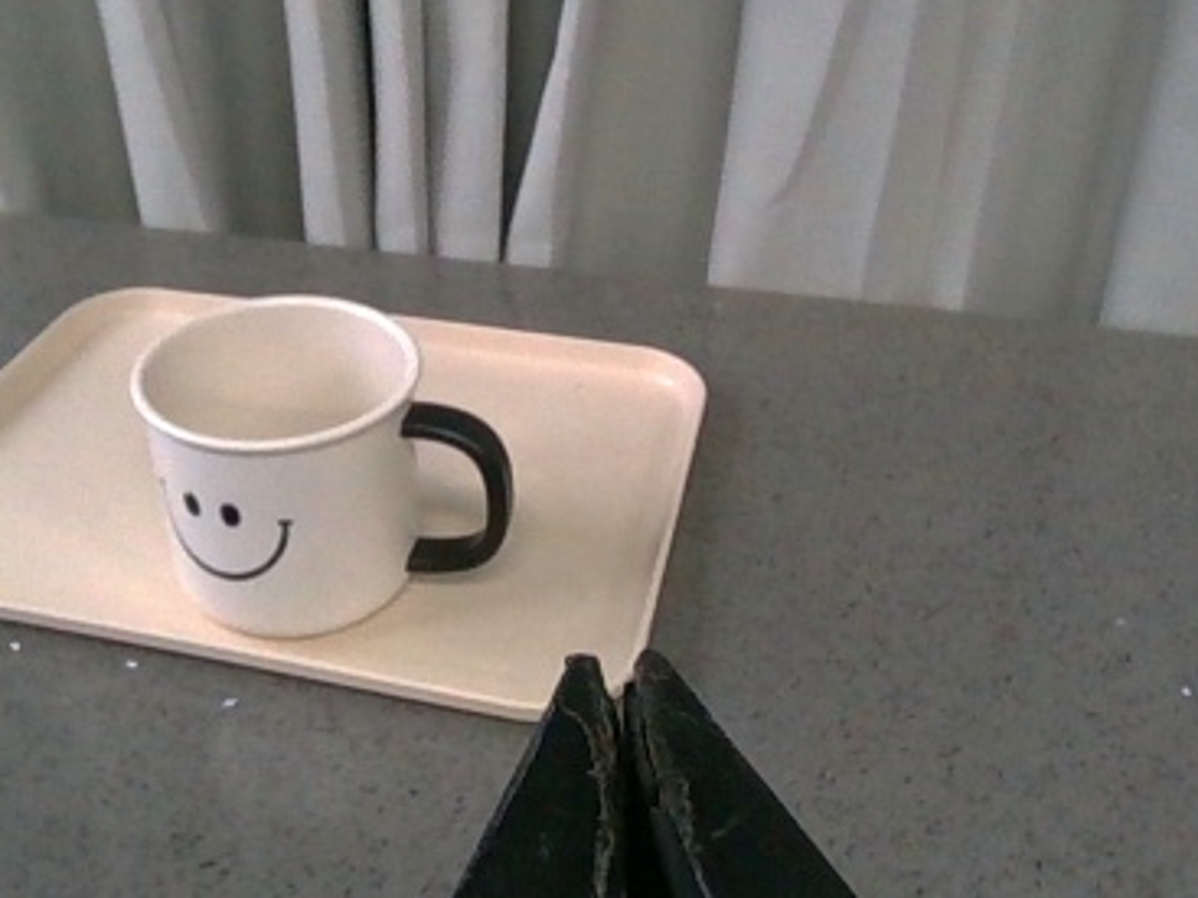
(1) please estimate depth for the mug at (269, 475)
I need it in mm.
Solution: Approx. 398 mm.
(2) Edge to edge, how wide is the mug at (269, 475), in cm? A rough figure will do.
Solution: Approx. 10 cm.
